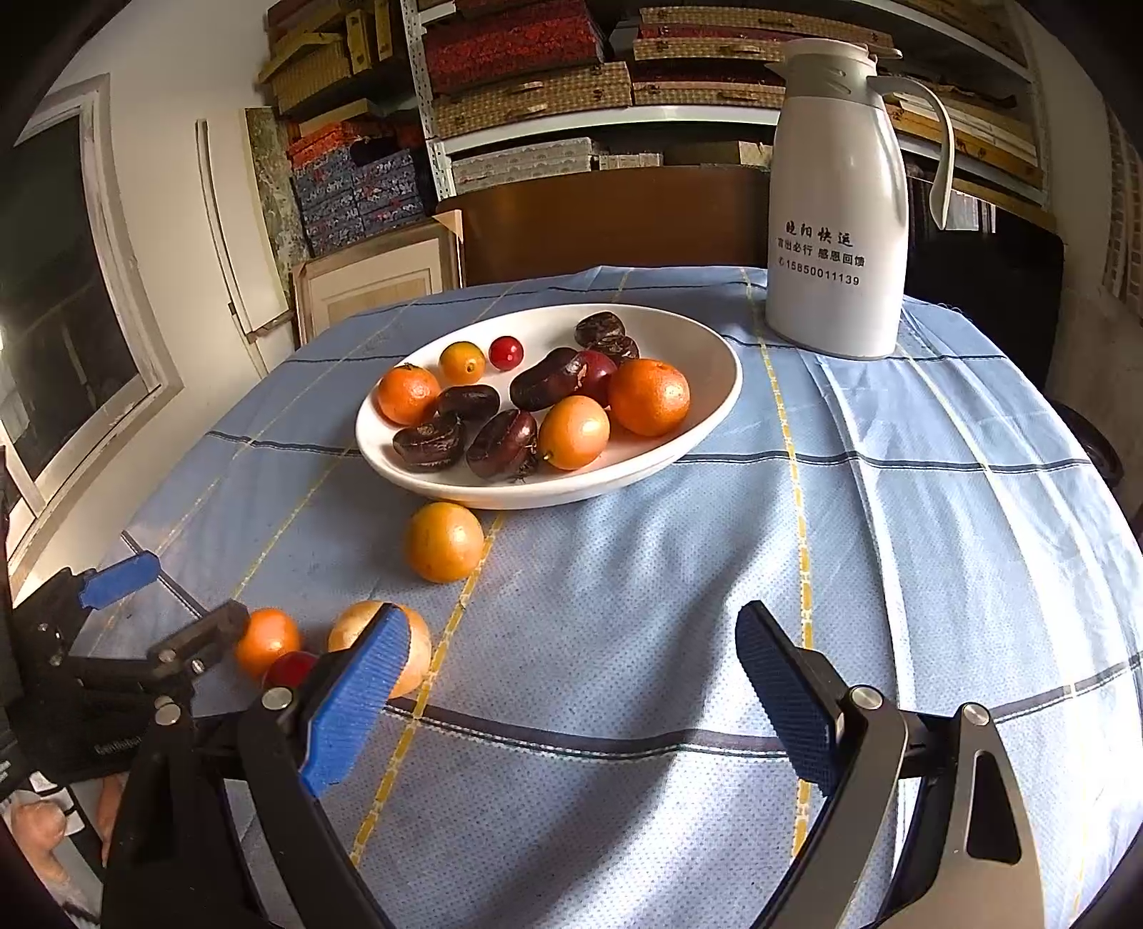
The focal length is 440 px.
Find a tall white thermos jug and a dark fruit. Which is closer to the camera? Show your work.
Tall white thermos jug: pixel (839, 198), depth ≈ 24.6 cm
Dark fruit: pixel (561, 372), depth ≈ 22.3 cm
Depths: 22.3 < 24.6
Answer: dark fruit
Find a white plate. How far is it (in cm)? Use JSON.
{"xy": [684, 343], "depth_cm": 31.7}
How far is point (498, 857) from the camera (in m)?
0.11
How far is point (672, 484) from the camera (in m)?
0.23
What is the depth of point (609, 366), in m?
0.26
